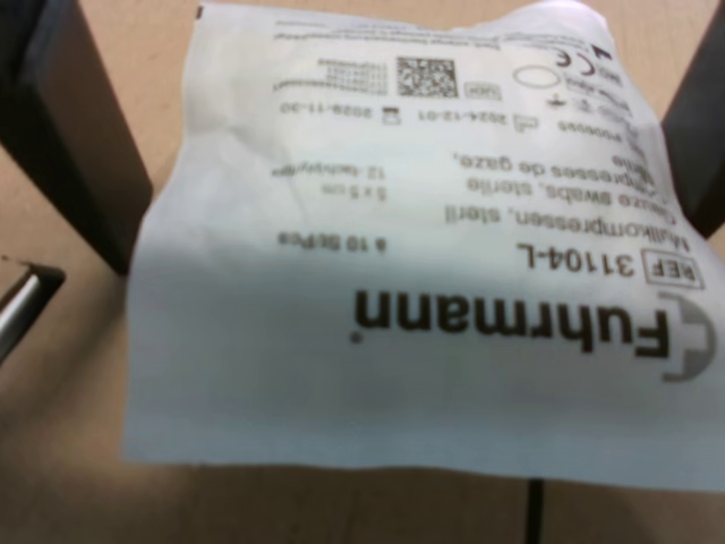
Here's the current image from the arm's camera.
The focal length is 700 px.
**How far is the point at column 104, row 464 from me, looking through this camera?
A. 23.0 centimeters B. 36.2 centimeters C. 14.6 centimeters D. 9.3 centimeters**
D.

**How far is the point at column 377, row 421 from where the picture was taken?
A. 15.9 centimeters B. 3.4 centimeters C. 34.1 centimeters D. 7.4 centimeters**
D.

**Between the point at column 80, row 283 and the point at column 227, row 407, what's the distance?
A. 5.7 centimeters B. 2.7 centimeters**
A.

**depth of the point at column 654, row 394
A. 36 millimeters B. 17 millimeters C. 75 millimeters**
C.

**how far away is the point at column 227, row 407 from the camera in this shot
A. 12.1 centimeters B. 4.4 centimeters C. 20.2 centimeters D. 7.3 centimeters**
D.

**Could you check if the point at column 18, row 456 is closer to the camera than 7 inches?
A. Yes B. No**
A.

